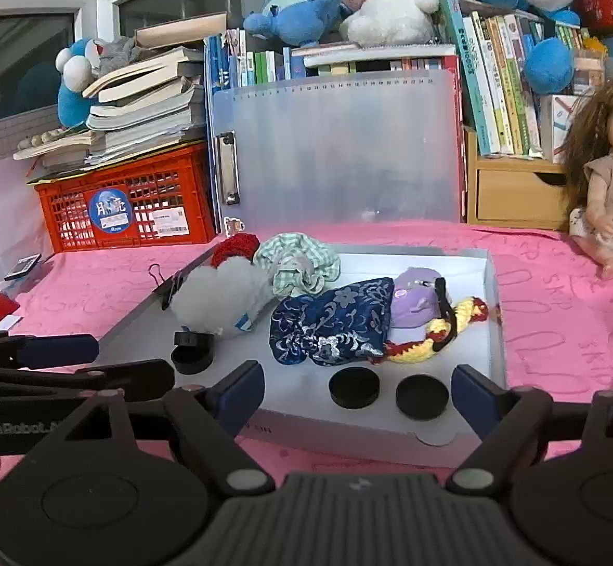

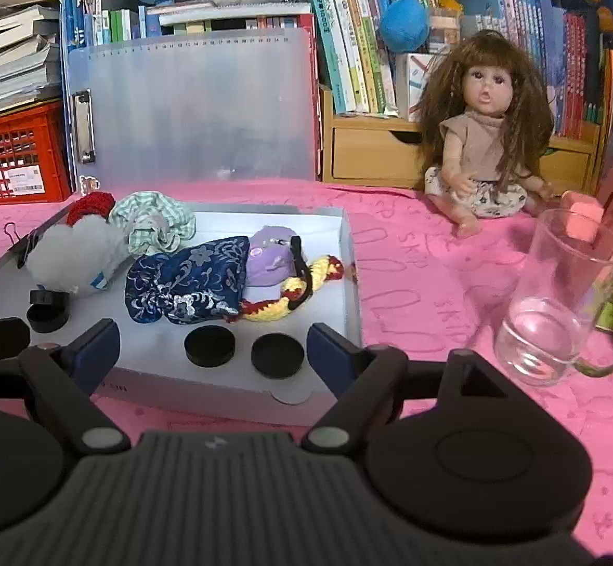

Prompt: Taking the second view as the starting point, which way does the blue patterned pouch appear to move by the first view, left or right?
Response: Right

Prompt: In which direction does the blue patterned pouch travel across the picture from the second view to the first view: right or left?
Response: Right

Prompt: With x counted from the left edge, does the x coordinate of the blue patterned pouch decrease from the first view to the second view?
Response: Yes

